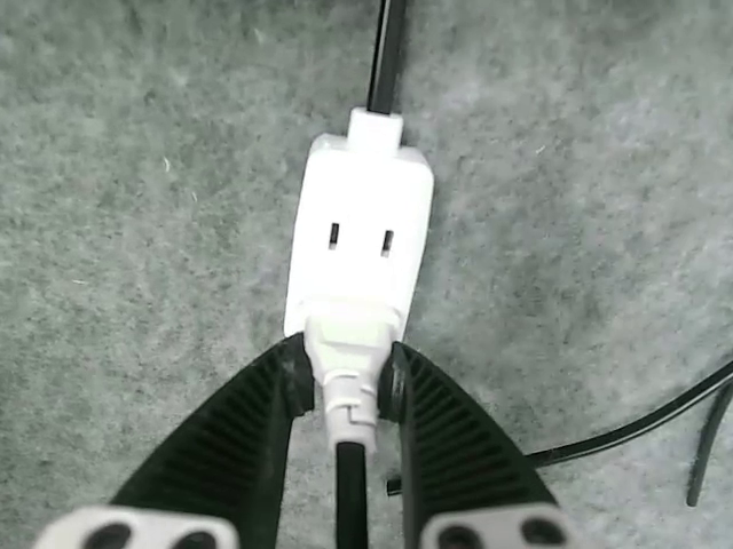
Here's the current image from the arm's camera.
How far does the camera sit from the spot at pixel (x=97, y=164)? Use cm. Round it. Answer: approximately 13 cm
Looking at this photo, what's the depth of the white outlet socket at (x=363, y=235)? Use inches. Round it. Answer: approximately 5 in
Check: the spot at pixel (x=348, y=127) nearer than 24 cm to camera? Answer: yes
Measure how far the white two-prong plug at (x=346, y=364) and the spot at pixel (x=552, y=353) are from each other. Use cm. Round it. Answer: approximately 7 cm
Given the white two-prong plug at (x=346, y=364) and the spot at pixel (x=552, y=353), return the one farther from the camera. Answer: the spot at pixel (x=552, y=353)
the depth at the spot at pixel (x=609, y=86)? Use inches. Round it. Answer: approximately 5 in
